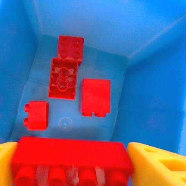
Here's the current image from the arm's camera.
[INFO] end effector tip to the long red brick located at column 71, row 153 distance: 11 millimetres.
